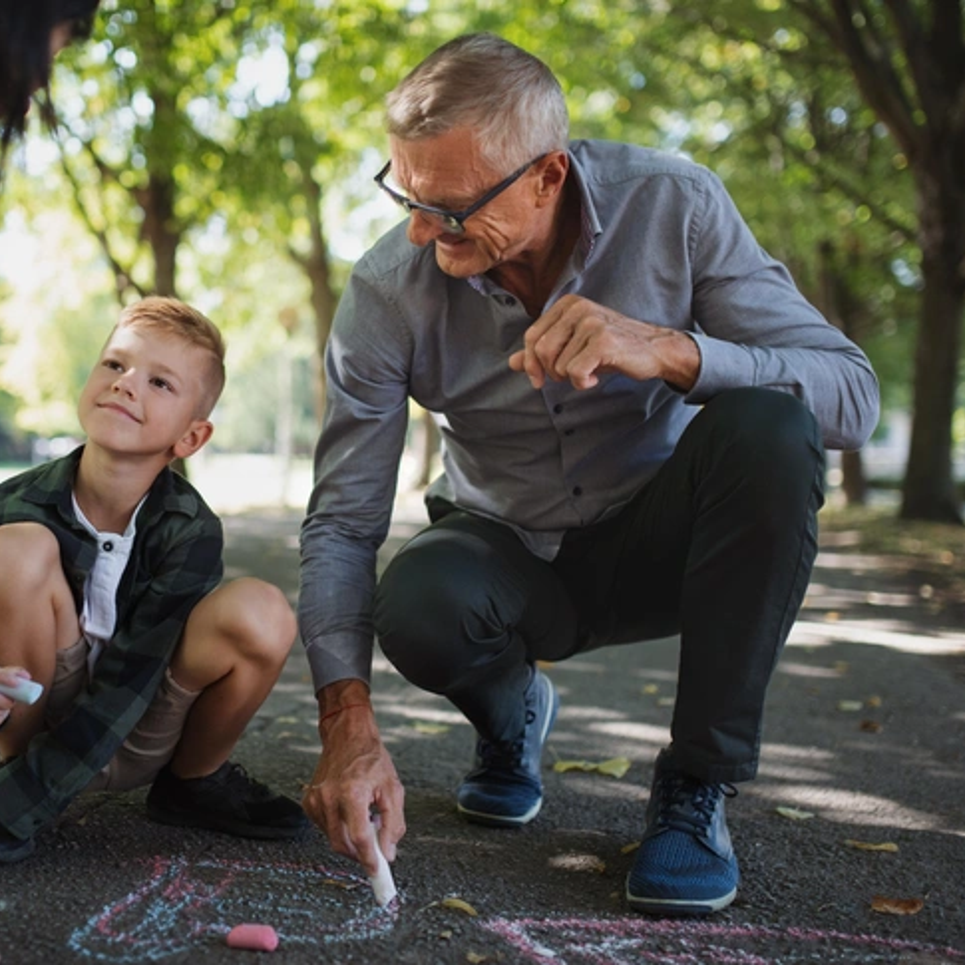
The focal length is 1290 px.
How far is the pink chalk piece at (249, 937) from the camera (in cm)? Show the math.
Opposite edges: (226, 934), (279, 939)
Physical span ~ 8.7 cm
Span in the image = sqrt((279 - 226)**2 + (939 - 934)**2) = 53 px
Distance from the camera = focal length * physical span / span in the image = 1290 * 8.7 / 53 = 211.8 cm
